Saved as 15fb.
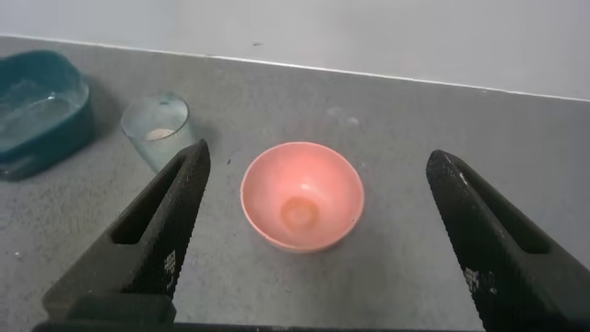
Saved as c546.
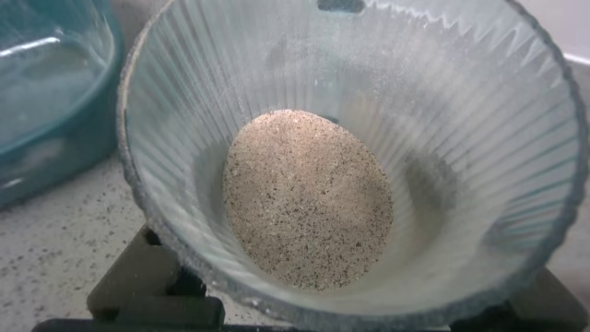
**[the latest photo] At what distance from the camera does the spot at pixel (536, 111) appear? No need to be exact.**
9 cm

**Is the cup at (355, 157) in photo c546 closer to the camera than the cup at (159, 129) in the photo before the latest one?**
yes

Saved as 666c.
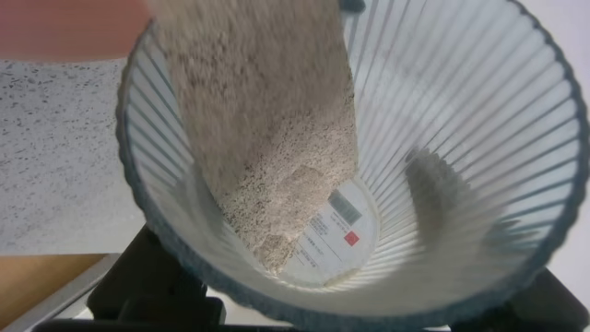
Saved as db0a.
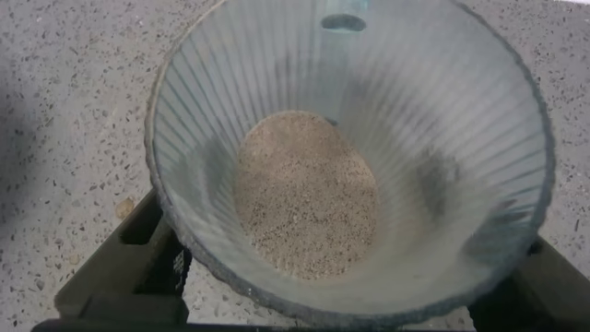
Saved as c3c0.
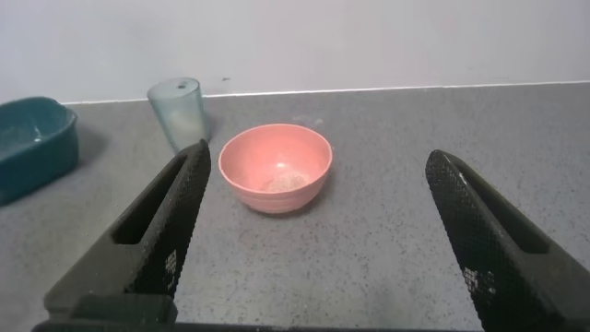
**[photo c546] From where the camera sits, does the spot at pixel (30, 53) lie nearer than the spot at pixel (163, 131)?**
no

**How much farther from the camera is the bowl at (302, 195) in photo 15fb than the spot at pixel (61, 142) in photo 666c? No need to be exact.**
20 cm

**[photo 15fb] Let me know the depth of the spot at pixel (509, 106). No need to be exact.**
56 cm

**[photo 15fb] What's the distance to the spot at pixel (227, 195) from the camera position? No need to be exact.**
44 cm

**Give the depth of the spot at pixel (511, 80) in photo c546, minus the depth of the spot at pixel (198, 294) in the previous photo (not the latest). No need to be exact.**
-6 cm

